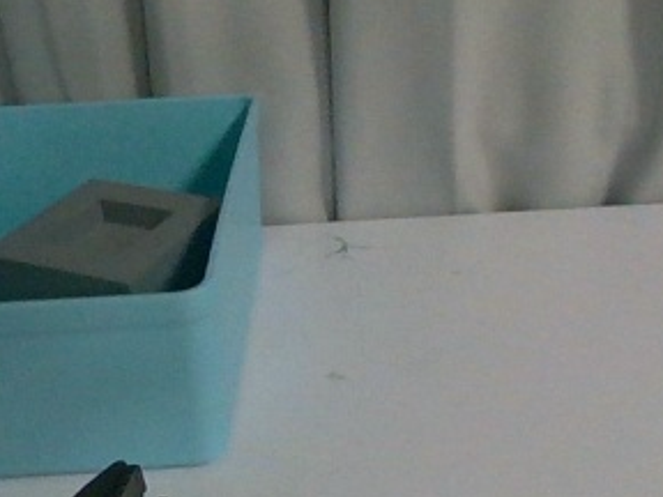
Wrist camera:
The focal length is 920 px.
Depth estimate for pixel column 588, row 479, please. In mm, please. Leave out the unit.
418
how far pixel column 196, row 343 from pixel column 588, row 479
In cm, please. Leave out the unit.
19
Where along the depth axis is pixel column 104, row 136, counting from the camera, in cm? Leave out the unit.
60
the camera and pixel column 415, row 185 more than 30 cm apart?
yes
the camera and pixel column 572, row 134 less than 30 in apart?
yes
